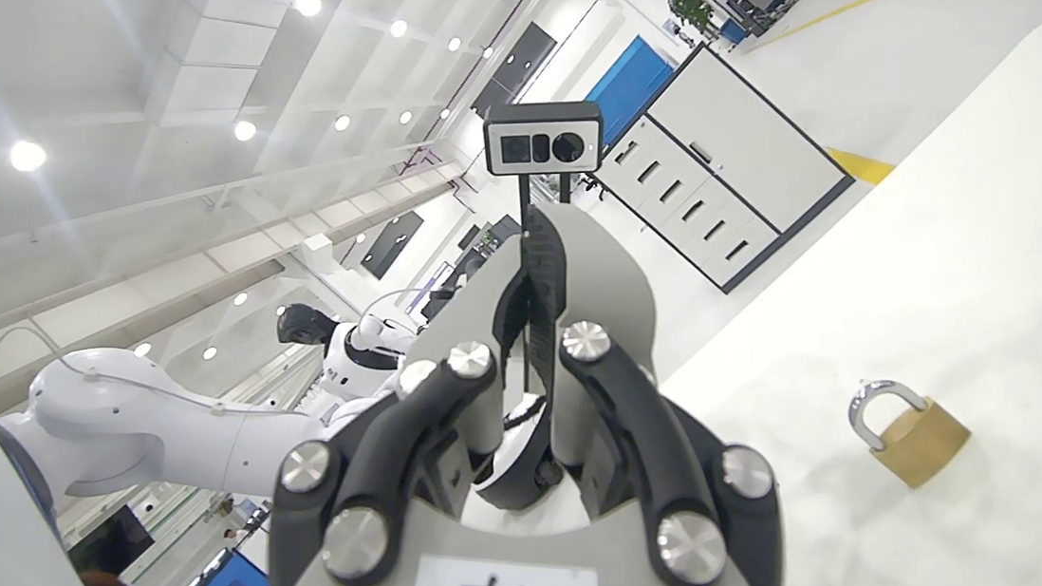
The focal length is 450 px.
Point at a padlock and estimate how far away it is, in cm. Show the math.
Pixel: (908, 436)
Opposite edges: (857, 391), (946, 464)
Size in pixels = sqrt((946 - 857)**2 + (464 - 391)**2) = 115 px
Physical size ~ 6.1 cm
Depth = focal length * physical size / size in pixels = 450 * 6.1 / 115 = 23.9 cm
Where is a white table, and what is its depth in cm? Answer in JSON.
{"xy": [988, 230], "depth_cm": 30.1}
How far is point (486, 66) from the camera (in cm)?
633.1
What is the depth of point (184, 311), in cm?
426.2
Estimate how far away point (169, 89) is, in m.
3.409
